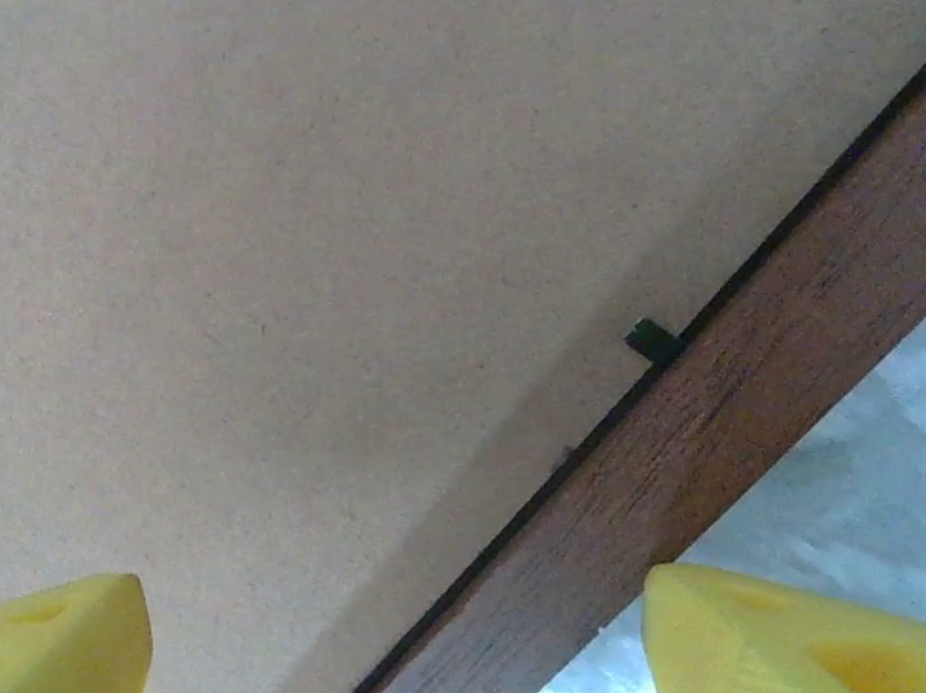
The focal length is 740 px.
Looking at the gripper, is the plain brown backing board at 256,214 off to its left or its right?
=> left
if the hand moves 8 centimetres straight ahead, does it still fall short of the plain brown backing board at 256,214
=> no
